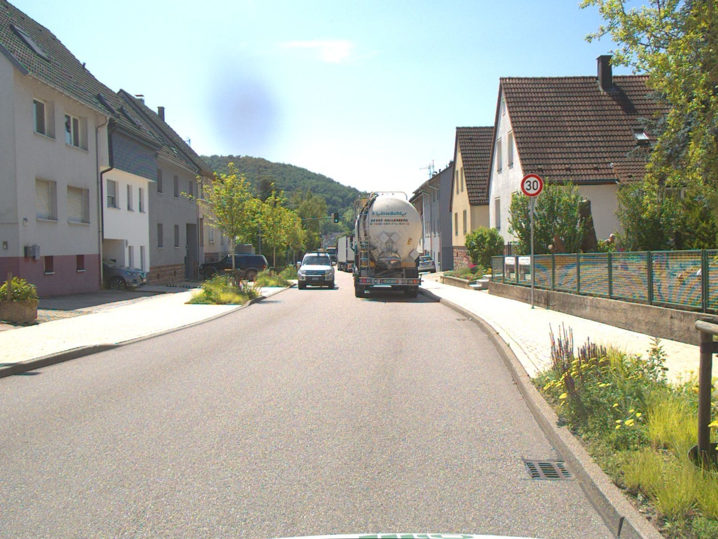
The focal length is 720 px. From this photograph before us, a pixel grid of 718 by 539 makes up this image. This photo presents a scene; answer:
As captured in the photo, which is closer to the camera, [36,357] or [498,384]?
[498,384]

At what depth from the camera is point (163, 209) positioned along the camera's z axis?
4035cm

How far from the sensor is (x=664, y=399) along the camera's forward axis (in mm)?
5921

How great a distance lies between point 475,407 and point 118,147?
89.7 ft

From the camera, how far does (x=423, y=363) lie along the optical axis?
419 inches

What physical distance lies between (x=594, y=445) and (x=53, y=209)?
24.3m

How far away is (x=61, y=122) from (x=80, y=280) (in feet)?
18.7

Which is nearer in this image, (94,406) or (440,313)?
(94,406)

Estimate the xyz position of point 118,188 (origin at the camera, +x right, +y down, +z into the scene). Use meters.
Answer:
(-10.85, -3.46, 32.96)

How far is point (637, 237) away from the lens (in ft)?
84.3

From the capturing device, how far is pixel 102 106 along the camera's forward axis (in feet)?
102

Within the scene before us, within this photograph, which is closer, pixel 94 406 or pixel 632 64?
pixel 632 64

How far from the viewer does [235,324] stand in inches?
656

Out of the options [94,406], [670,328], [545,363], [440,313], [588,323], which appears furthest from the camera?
[440,313]

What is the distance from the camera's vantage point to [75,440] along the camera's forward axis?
6.18 m

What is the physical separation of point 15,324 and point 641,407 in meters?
14.4

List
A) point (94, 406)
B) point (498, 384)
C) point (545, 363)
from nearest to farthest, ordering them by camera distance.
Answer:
point (94, 406), point (498, 384), point (545, 363)

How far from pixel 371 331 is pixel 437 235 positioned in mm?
47716

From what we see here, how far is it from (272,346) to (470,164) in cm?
3588

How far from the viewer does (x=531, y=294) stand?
21.1 m

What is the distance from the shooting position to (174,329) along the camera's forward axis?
15.4m

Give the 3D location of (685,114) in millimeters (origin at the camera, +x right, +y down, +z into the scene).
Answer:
(2189, -991, 4801)

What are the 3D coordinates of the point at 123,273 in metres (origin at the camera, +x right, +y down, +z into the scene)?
(-10.00, 0.16, 31.02)
